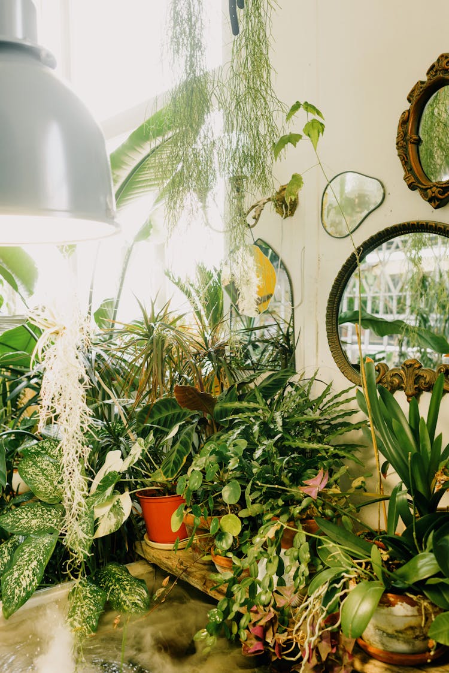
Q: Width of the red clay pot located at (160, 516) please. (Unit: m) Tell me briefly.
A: That'd be about 0.13 m.
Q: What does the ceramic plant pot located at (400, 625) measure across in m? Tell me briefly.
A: Close to 0.18 m.
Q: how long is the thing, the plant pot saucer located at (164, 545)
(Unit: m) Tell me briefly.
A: around 0.12 m
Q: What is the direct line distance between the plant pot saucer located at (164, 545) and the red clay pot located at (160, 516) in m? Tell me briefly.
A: Approximately 0.08 m.
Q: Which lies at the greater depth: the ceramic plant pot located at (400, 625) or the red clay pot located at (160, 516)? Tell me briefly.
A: Farther: the red clay pot
